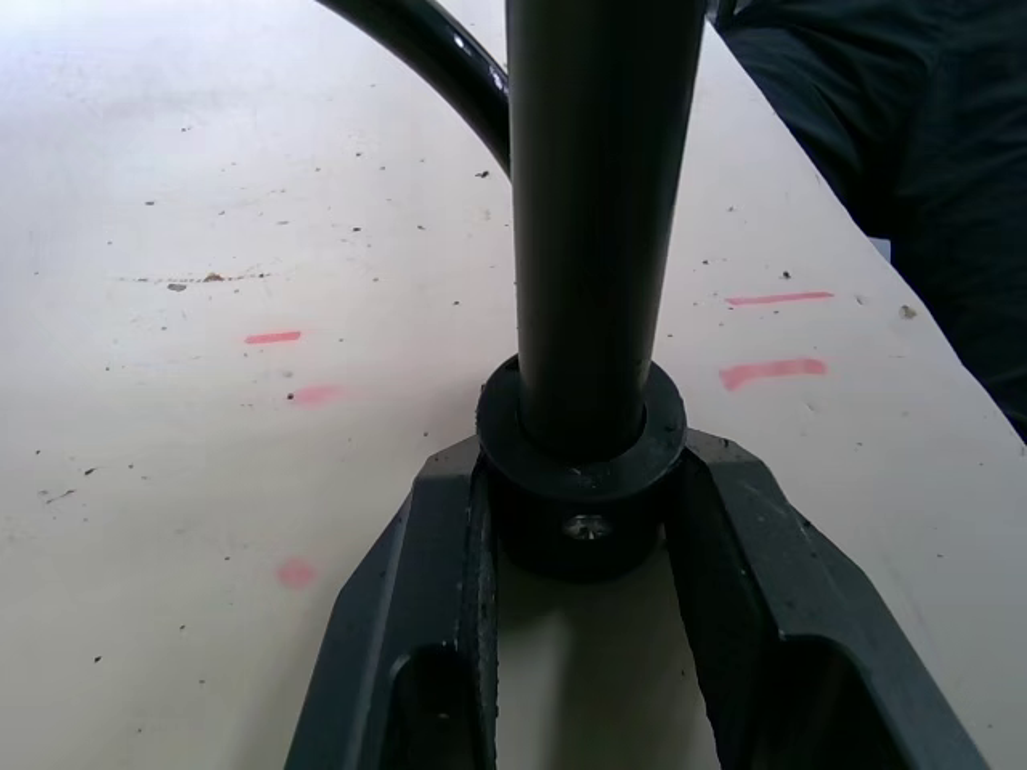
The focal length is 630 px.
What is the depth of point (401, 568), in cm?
6.6
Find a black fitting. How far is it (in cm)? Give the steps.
Pixel: (580, 522)
Edge pixels: (489, 467), (667, 475)
Span in pixels = √((667 - 489)² + (475 - 467)²) = 178 px
True span ≈ 2.3 cm
Distance = focal length × true span / span in pixels = 630 × 2.3 / 178 = 8.1 cm
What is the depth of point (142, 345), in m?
0.129
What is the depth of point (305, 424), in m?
0.115
